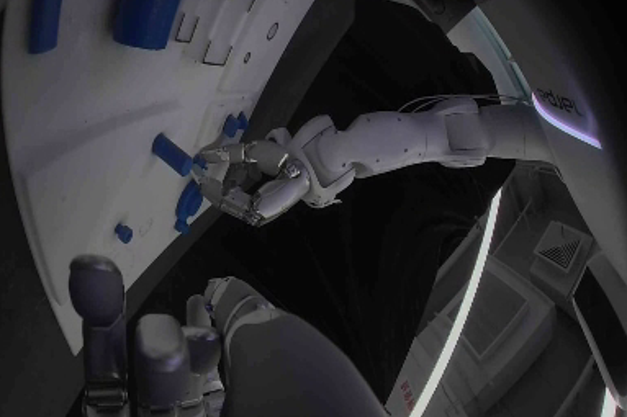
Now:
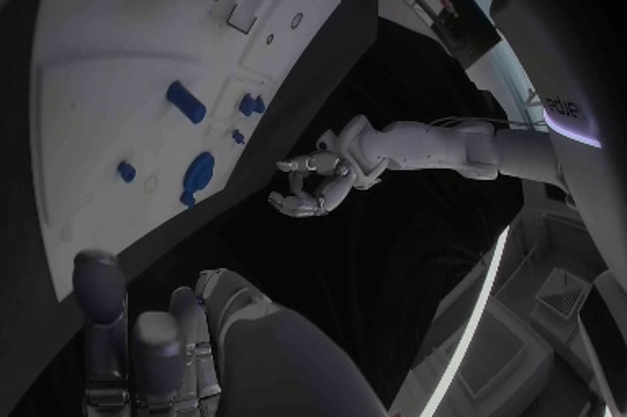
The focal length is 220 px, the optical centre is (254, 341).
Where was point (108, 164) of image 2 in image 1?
[106, 231]
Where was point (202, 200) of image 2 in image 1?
[193, 221]
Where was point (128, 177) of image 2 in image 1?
[126, 238]
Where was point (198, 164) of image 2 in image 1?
[188, 193]
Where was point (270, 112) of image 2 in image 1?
[253, 123]
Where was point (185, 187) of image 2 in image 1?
[178, 216]
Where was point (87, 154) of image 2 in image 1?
[86, 234]
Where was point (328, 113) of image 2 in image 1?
[310, 102]
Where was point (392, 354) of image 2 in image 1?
[393, 328]
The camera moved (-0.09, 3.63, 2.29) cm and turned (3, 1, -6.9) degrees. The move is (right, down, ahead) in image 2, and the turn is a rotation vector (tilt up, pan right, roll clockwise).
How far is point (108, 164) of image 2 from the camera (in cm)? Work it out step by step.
Match in image 1: (106, 231)
Lens distortion: too large to triangulate
Depth ≈ 14.1 cm
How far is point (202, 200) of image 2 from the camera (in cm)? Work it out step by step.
Match in image 1: (193, 221)
Lens distortion: too large to triangulate
Depth ≈ 41.2 cm
